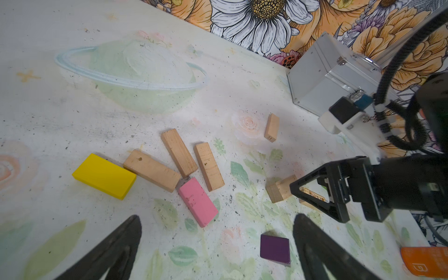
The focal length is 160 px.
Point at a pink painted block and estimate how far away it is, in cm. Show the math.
Position in the image: (197, 201)
Edge pixels: (184, 182), (210, 221)
Size in the image = sqrt((210 - 184)**2 + (221 - 182)**2) = 47 px
True size ~ 6.3 cm
Distance = focal length * true size / size in the image = 160 * 6.3 / 47 = 21.4 cm
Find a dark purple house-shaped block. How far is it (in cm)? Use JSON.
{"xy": [274, 250], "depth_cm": 23.6}
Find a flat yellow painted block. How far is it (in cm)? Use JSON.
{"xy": [104, 175], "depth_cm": 19.4}
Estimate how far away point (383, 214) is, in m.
0.177
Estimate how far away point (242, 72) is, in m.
0.476
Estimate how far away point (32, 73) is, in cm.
23.0
